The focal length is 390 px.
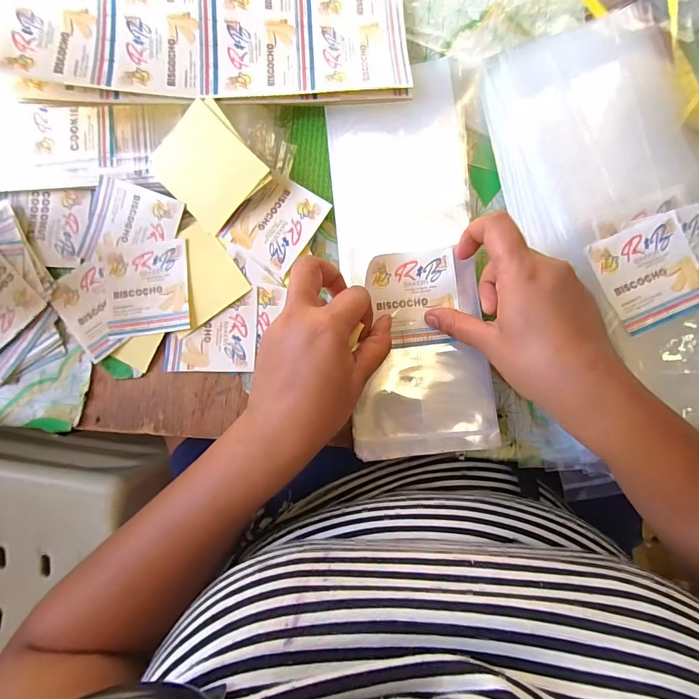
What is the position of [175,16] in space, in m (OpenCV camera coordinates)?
(-0.131, -0.254, 0.282)

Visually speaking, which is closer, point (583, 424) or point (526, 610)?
point (526, 610)

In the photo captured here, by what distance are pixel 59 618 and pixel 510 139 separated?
1.484 ft

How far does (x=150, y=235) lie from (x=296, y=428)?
208mm

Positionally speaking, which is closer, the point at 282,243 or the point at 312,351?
the point at 312,351

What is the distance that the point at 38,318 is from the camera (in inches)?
12.47

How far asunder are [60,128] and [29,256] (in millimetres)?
107

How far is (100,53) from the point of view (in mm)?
274

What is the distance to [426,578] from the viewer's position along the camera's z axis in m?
0.179

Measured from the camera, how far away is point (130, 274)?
0.315 meters

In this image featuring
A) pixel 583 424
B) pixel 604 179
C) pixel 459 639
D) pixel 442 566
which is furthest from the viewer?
pixel 604 179

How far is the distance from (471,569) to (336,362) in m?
0.125

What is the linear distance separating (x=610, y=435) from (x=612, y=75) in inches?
10.64

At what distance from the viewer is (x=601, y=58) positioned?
27.6cm

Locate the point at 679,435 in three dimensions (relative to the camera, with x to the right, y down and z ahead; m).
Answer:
(0.181, 0.046, 0.208)

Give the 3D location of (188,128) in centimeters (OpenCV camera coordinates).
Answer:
(-12.1, -16.8, 28.6)

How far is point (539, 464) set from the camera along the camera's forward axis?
0.301 meters

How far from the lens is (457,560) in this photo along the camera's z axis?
187 millimetres

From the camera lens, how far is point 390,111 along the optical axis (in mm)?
292

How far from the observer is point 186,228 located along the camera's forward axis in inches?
12.33

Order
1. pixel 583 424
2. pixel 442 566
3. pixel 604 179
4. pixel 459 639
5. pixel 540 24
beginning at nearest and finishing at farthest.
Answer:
pixel 459 639 → pixel 442 566 → pixel 583 424 → pixel 604 179 → pixel 540 24

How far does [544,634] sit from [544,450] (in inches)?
6.71

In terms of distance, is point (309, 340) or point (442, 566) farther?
point (309, 340)
